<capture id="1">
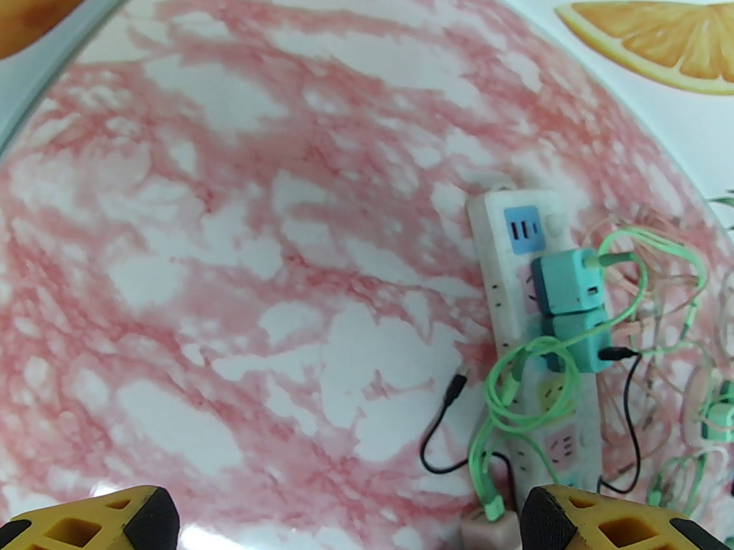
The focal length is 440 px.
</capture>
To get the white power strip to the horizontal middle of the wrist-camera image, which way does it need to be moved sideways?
left
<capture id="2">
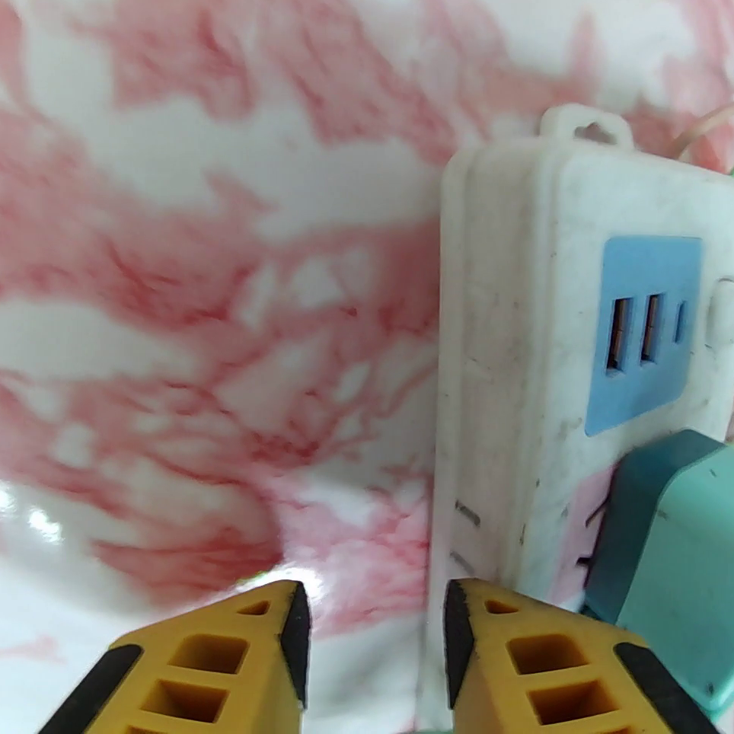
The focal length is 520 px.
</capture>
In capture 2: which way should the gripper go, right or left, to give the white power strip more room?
left
